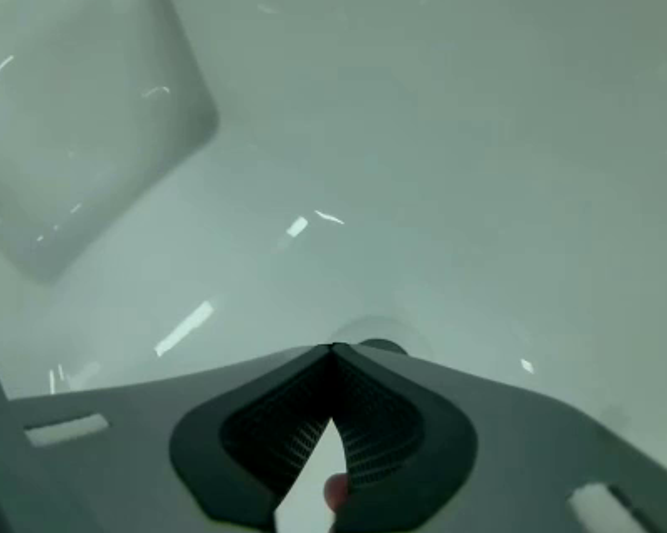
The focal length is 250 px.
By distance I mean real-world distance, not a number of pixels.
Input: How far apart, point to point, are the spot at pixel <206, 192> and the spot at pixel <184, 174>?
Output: Roughly 7.2 cm.
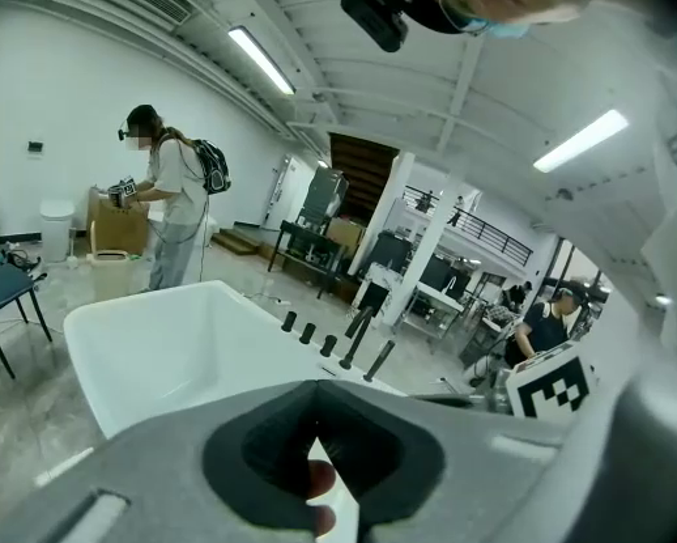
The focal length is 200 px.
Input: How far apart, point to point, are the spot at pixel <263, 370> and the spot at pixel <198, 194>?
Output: Roughly 121.6 cm.
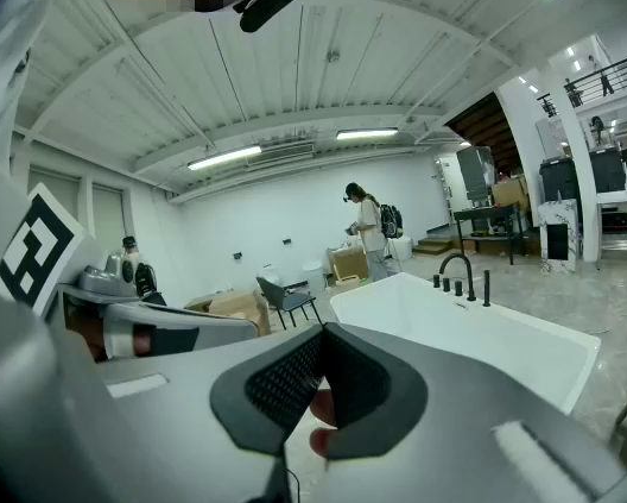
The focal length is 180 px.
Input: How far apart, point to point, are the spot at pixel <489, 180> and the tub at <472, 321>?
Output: Roughly 331.7 cm.
